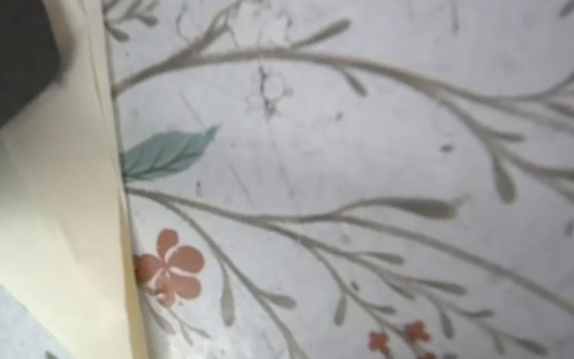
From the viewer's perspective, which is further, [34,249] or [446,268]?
[34,249]

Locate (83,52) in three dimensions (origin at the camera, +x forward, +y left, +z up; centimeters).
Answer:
(9.8, 4.3, 2.5)

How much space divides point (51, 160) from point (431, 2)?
80mm

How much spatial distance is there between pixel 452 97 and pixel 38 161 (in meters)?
0.085

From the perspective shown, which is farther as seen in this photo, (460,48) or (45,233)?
(45,233)

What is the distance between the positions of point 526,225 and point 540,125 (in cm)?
1.4

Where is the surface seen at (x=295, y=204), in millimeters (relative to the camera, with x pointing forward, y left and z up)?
(87, -1, -5)

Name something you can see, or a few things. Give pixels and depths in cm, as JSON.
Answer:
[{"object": "worktop", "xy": [487, 286], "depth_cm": 8.0}, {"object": "paper plane", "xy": [72, 226], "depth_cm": 10.0}]

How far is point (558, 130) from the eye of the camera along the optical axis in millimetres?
78

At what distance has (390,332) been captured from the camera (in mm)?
83

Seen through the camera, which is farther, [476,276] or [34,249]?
[34,249]

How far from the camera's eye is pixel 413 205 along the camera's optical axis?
3.25 inches

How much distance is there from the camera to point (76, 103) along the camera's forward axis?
9.9cm

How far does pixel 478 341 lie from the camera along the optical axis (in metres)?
0.080

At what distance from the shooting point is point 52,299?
0.332 ft

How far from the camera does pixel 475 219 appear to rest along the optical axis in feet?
0.263

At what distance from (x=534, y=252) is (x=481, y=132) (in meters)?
0.019

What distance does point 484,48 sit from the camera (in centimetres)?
8.1
